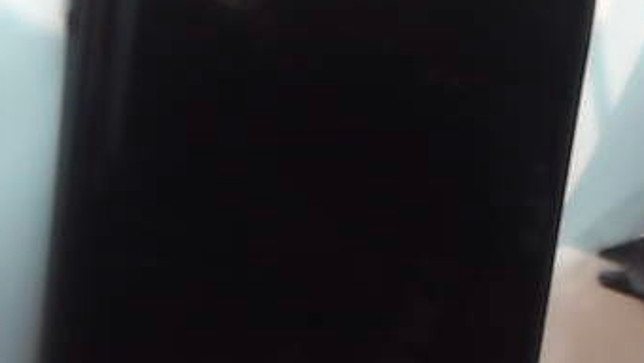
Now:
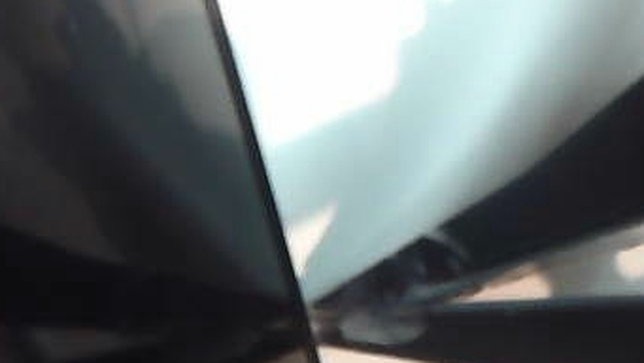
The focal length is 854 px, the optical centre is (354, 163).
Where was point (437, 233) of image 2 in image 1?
moved
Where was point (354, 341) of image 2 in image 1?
moved
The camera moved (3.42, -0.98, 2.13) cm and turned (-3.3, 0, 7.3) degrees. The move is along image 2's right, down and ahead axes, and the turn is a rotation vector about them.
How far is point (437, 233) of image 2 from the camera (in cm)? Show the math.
Same point in image 1: it moved, so can't triangulate
Depth ≈ 12.3 cm
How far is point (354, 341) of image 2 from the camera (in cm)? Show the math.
Same point in image 1: it moved, so can't triangulate
Depth ≈ 13.8 cm
